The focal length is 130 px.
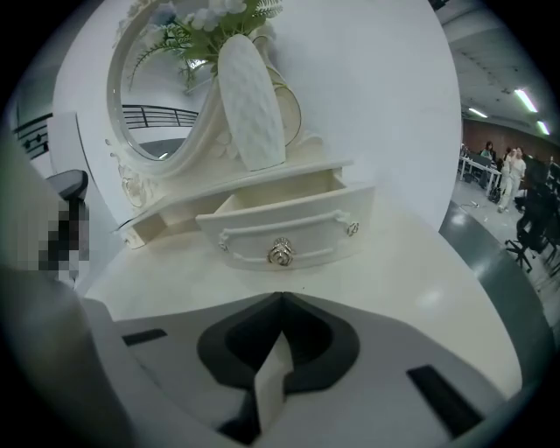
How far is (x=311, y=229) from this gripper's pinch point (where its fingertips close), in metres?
0.065

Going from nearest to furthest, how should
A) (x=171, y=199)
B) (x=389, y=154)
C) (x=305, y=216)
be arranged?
(x=305, y=216)
(x=171, y=199)
(x=389, y=154)

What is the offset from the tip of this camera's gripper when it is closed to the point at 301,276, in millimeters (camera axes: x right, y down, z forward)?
(30, 8, 46)

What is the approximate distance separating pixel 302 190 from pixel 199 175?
0.879 ft

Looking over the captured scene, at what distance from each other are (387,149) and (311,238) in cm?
30.0

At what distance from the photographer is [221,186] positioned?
16.2cm

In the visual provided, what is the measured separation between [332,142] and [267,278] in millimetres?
294

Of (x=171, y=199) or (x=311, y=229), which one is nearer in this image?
(x=311, y=229)

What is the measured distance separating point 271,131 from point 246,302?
18.0 centimetres

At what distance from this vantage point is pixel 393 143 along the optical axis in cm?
22.1

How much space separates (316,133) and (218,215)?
0.259m

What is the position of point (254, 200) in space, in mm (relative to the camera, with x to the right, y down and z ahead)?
(-43, -39, 200)

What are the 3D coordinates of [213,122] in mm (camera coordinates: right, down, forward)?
(-138, -209, 210)

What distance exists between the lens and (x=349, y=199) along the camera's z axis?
11.5 centimetres

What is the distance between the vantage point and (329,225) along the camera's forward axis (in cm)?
12.7

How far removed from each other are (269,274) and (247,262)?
0.103 feet

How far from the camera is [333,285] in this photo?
13.5 cm

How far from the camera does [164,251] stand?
0.246 m

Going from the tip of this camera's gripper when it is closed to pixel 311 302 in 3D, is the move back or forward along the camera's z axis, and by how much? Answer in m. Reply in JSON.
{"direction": "back", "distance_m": 0.020}

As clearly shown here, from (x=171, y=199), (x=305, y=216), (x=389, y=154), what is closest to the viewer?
(x=305, y=216)

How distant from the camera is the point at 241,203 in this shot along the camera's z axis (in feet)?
0.644

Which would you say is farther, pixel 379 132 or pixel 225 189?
pixel 379 132

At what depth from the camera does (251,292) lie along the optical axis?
144 millimetres

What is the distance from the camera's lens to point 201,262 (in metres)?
0.198

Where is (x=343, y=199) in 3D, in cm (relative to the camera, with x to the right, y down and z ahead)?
(5.6, -2.4, 11.4)

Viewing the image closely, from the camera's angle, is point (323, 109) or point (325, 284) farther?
point (323, 109)

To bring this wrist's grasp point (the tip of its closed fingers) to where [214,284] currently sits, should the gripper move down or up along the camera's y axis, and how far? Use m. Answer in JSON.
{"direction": "down", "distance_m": 0.027}
